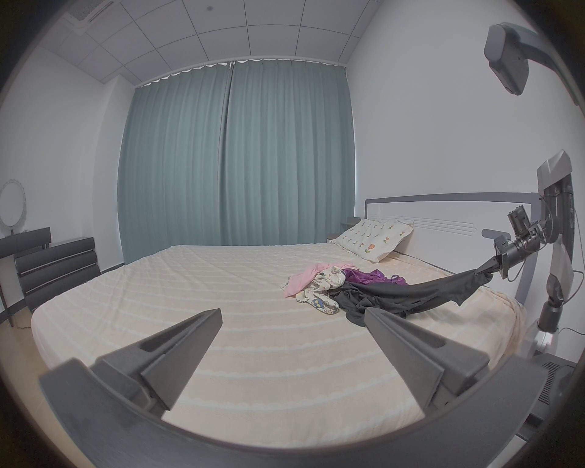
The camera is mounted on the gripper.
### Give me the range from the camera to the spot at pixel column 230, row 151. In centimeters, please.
164.8 centimeters

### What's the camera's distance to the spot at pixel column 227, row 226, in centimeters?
176.8 centimeters

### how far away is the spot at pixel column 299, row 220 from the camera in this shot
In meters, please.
1.857 meters

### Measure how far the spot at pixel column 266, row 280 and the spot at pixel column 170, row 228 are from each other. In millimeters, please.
1732 millimeters

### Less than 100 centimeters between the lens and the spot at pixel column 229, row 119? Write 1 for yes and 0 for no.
0

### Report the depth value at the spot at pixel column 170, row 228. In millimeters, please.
1707 millimeters

